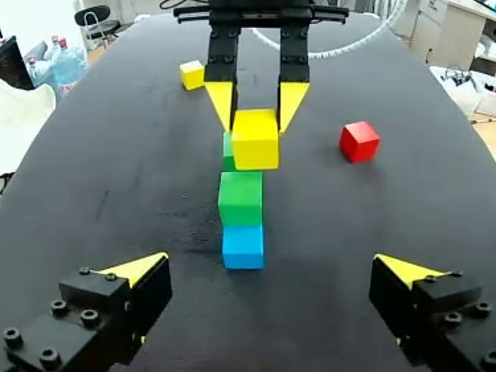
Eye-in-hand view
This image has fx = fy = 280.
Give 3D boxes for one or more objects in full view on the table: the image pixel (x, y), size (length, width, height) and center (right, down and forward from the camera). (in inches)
1. blue cube: [242, 246]; [1.1, 1.1, 1.2]; [-0.1, 2.0, 8.6] in
2. red cube: [359, 142]; [1.3, 1.2, 1.2]; [4.7, -1.7, 11.2] in

